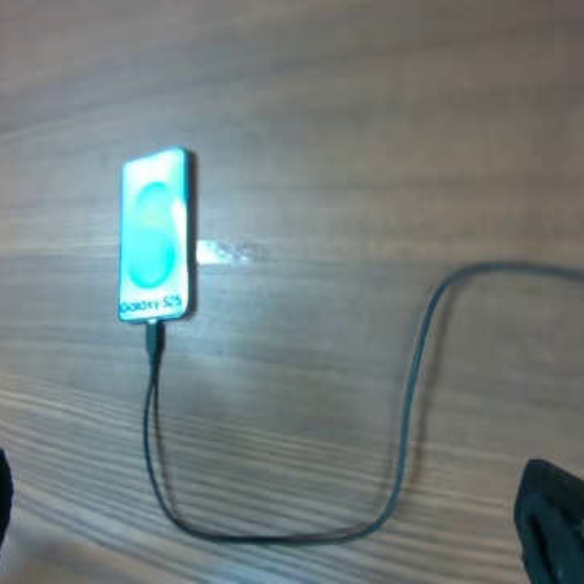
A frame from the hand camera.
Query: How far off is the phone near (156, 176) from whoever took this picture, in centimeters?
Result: 45.0 centimeters from the camera.
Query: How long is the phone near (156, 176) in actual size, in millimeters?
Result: Roughly 143 millimeters.
